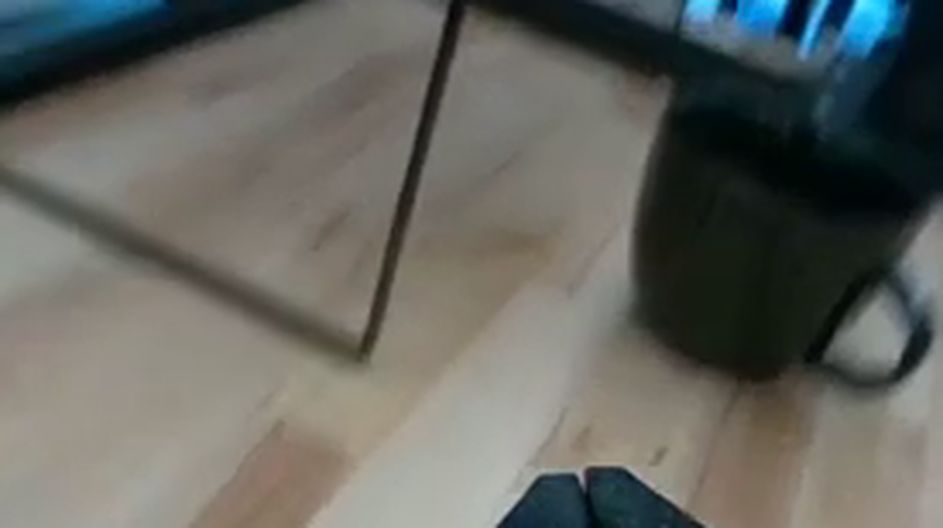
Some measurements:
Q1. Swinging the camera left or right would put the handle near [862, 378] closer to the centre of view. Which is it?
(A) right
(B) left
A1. (A)

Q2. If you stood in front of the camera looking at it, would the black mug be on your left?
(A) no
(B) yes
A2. (B)

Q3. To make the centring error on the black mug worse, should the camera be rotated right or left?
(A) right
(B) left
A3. (B)

